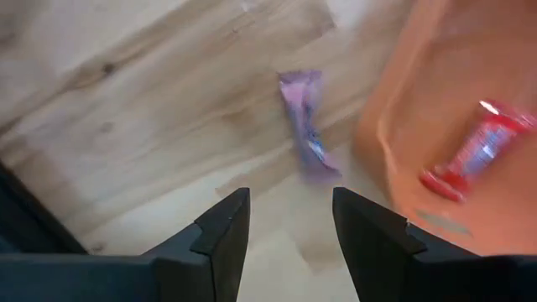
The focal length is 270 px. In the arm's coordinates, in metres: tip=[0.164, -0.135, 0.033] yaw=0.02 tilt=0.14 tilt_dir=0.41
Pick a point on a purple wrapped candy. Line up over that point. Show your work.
Purple wrapped candy: pixel (304, 126)
Going straight down, the gripper lands at: (276, 159)
Offset right in the picture ≈ 0.016 m
Offset up in the picture ≈ 0.020 m
Picture right, in the arm's axes = (cos(yaw), sin(yaw)) = (cos(0.02), sin(0.02)) = (1.000, 0.020)
Picture up, in the arm's axes = (-sin(yaw), cos(yaw)) = (-0.020, 1.000)
Move = offset right * picture right + offset up * picture up = 0.016 * (1.000, 0.020) + 0.020 * (-0.020, 1.000) = (0.016, 0.020) m
New position = tip + move = (0.164, -0.135) + (0.016, 0.020) = (0.180, -0.115) m
Length of the move = sqrt(0.016^2 + 0.020^2) = 0.026 m
Lined up to begin with (within 0.02 m)? 0.026 >= 0.02, so no
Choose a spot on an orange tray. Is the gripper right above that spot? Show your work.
Orange tray: pixel (436, 101)
Going straight down, the gripper lands at: (276, 159)
Offset right in the picture ≈ 0.091 m
Offset up in the picture ≈ 0.034 m
Picture right, in the arm's axes = (cos(yaw), sin(yaw)) = (cos(0.02), sin(0.02)) = (1.000, 0.020)
Picture up, in the arm's axes = (-sin(yaw), cos(yaw)) = (-0.020, 1.000)
Move = offset right * picture right + offset up * picture up = 0.091 * (1.000, 0.020) + 0.034 * (-0.020, 1.000) = (0.090, 0.036) m
New position = tip + move = (0.164, -0.135) + (0.090, 0.036) = (0.254, -0.099) m
Length of the move = sqrt(0.090^2 + 0.036^2) = 0.097 m
Lined up (within 0.02 m)? 0.097 >= 0.02, so no
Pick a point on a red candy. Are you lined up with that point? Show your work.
Red candy: pixel (470, 153)
Going straight down, the gripper lands at: (276, 159)
Offset right in the picture ≈ 0.107 m
Offset up in the picture ≈ 0.006 m
Picture right, in the arm's axes = (cos(yaw), sin(yaw)) = (cos(0.02), sin(0.02)) = (1.000, 0.020)
Picture up, in the arm's axes = (-sin(yaw), cos(yaw)) = (-0.020, 1.000)
Move = offset right * picture right + offset up * picture up = 0.107 * (1.000, 0.020) + 0.006 * (-0.020, 1.000) = (0.107, 0.008) m
New position = tip + move = (0.164, -0.135) + (0.107, 0.008) = (0.271, -0.127) m
Length of the move = sqrt(0.107^2 + 0.008^2) = 0.107 m
Lined up (within 0.02 m)? 0.107 >= 0.02, so no
